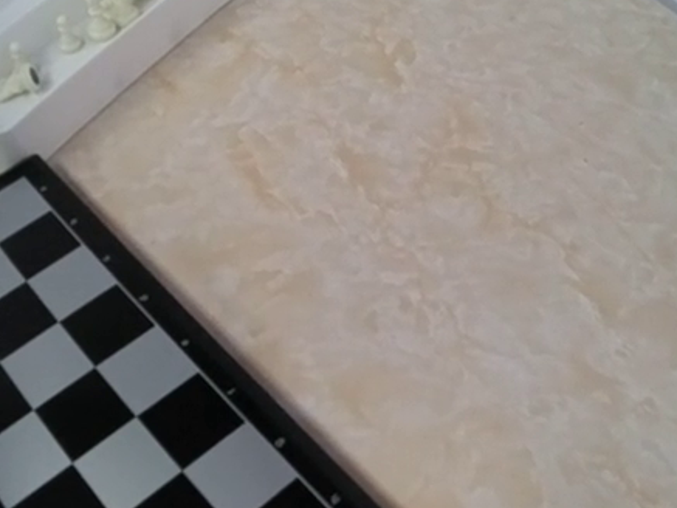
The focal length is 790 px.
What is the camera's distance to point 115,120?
449 millimetres

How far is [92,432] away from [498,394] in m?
0.171

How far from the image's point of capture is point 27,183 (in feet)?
1.292

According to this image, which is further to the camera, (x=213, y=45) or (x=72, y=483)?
(x=213, y=45)

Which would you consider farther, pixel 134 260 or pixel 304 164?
pixel 304 164

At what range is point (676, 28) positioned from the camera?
0.511 m

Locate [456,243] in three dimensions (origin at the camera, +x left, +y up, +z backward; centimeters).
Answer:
(-5.8, 0.5, -38.8)

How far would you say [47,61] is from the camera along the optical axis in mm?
485

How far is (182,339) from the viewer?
332 mm

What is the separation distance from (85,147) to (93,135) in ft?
0.036

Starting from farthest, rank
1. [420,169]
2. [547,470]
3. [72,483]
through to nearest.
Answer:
[420,169]
[547,470]
[72,483]

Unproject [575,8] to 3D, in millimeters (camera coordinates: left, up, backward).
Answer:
(-163, 170, -523)

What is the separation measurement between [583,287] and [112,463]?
22.9 cm

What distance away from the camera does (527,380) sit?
1.108 feet

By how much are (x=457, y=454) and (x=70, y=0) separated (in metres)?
0.383

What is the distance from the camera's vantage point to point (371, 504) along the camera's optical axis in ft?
0.936

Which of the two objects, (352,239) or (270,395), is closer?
(270,395)

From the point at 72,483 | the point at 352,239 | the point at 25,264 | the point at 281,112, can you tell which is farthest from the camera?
the point at 281,112

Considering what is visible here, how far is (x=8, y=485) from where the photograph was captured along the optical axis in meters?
0.288

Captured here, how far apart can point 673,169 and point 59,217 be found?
12.94 inches

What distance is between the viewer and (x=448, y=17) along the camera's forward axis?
0.513 m

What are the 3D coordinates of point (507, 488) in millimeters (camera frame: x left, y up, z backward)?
(-68, -94, -305)

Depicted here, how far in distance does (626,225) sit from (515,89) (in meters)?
0.117
